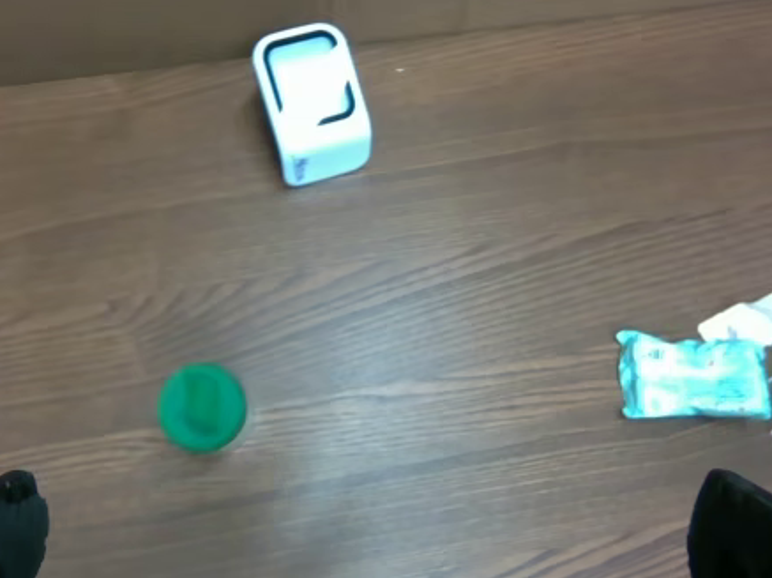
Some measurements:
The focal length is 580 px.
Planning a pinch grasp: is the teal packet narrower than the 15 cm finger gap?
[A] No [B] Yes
B
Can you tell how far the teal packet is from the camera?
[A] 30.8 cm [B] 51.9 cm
B
